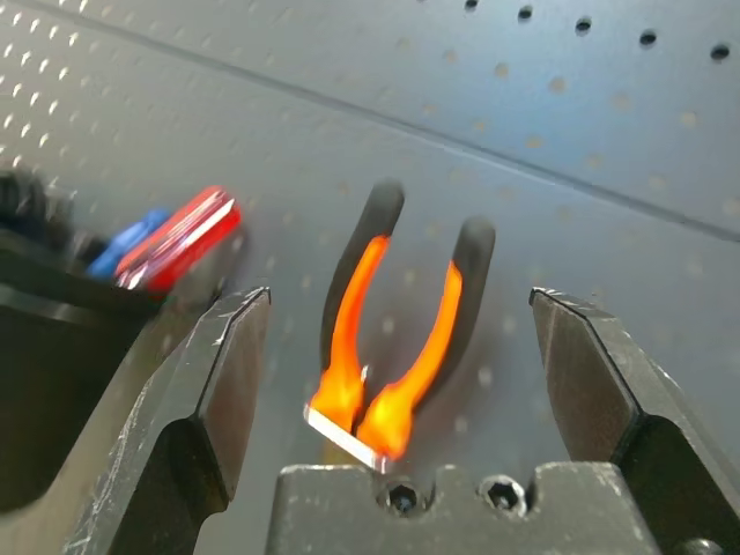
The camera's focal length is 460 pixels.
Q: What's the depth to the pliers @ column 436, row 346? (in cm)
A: Approx. 16.6 centimeters.
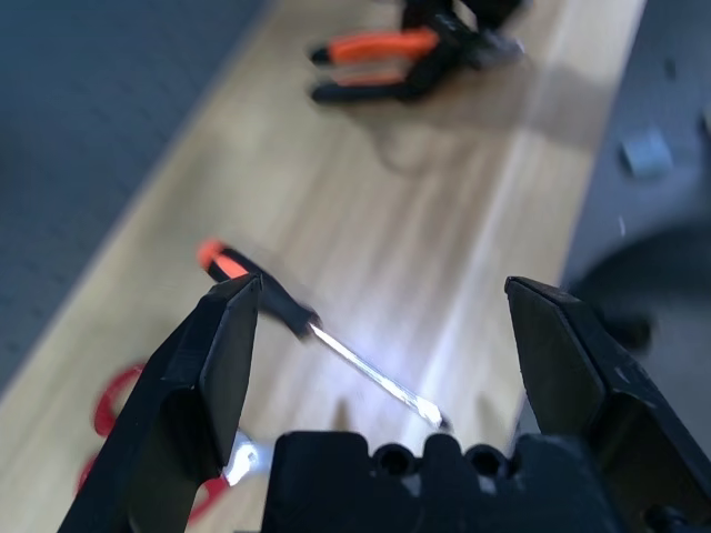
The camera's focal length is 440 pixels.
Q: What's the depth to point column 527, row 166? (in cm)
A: Approx. 29.2 centimeters.
